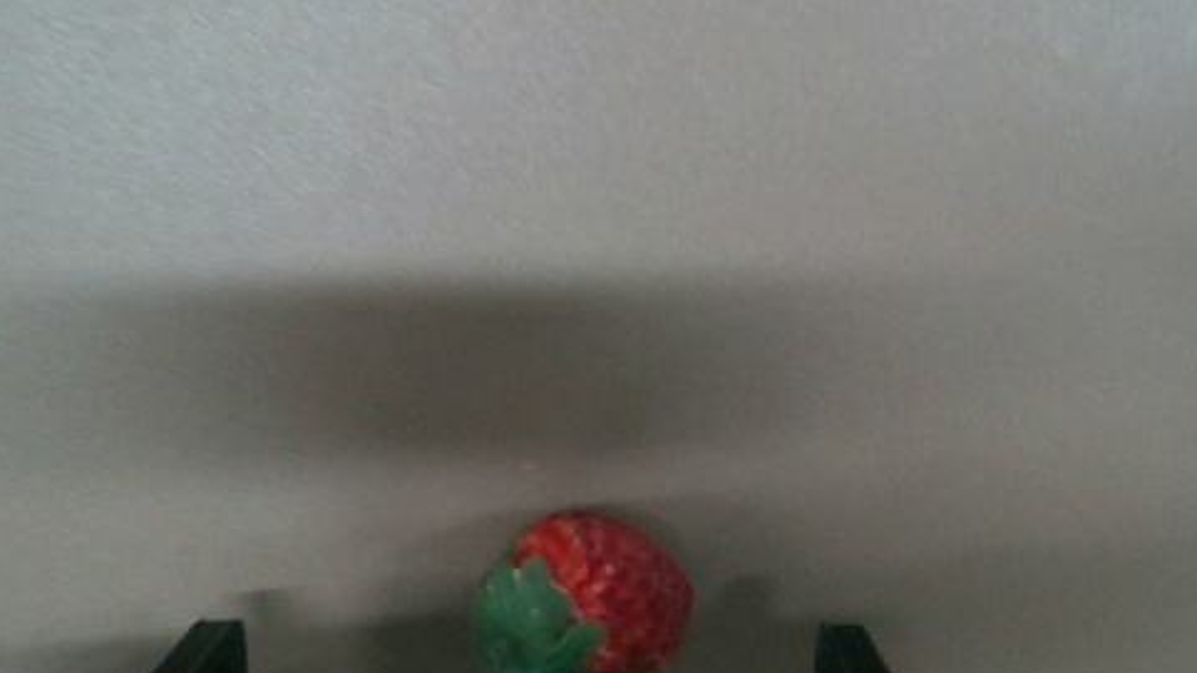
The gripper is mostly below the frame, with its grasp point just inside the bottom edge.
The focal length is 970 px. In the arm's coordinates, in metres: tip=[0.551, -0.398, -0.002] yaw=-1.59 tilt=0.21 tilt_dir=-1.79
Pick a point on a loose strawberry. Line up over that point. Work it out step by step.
Loose strawberry: pixel (587, 614)
Where the gripper would land: (533, 645)
Offset right in the picture ≈ 0.007 m
Offset up in the picture ≈ 0.013 m
Picture right, in the arm's axes = (cos(yaw), sin(yaw)) = (cos(-1.59), sin(-1.59)) = (-0.019, -1.000)
Picture up, in the arm's axes = (-sin(yaw), cos(yaw)) = (1.000, -0.019)
Move = offset right × picture right + offset up × picture up = 0.007 × (-0.019, -1.000) + 0.013 × (1.000, -0.019) = (0.013, -0.007) m
New position = tip + move = (0.551, -0.398) + (0.013, -0.007) = (0.564, -0.405) m
Length of the move = √(0.013² + (-0.007)²) = 0.015 m
Lined up already (within 0.02 m)? 0.015 < 0.02, so yes
